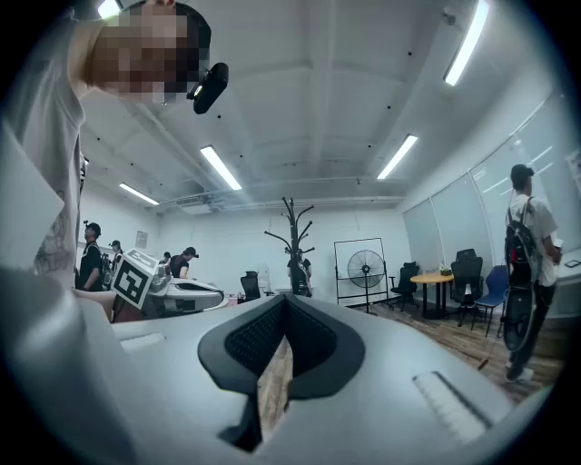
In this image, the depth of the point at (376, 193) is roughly 358.3 cm.
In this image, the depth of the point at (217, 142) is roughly 236.7 cm.
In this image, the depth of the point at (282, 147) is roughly 280.4 cm.
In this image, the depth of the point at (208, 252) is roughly 369.5 cm.
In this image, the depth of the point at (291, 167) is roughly 346.9 cm.
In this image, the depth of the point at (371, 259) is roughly 262.2 cm.
